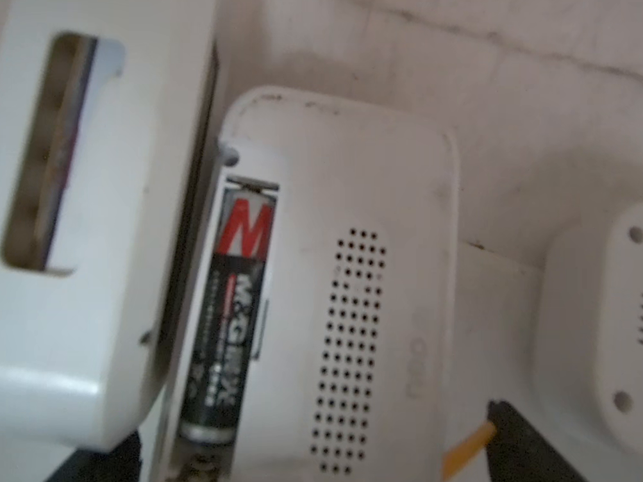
the white alarm clock at (363,263) lateral position vs fingertips (centimetres): right: 1.0
the white alarm clock at (363,263) depth estimate (centimetres): 8.1
Own-frame vertical gripper shift toward the white alarm clock at (363,263): up
